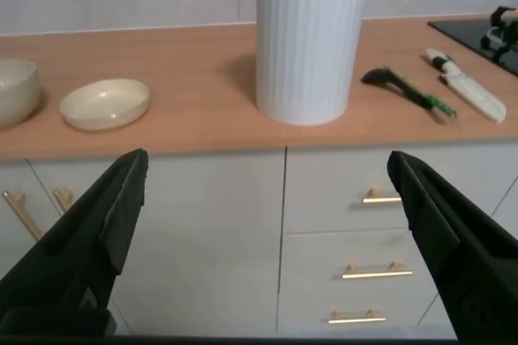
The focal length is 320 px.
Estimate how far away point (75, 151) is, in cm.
43.3
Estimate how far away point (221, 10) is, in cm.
87.0
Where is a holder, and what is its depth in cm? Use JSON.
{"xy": [307, 53], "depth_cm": 38.8}
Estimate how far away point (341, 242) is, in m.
0.630
